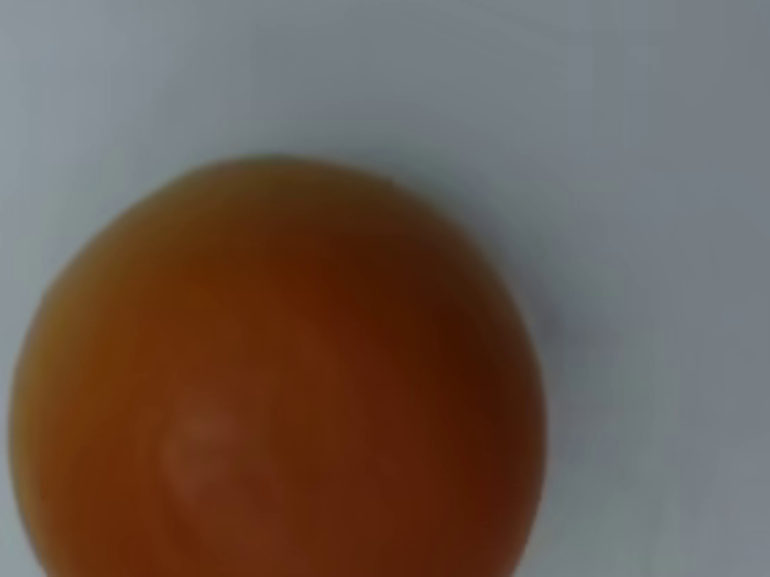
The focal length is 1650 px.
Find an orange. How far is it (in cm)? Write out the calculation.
Location: (281, 427)
Opposite edges: (12, 434), (543, 434)
Apparent size = 543 − 12 = 531 px
Real size ≈ 6.3 cm
Distance from the camera = focal length × real size ÷ apparent size = 1650 × 6.3 ÷ 531 = 19.6 cm
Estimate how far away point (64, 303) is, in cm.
20.1
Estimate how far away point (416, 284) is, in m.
0.188
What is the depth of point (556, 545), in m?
0.232
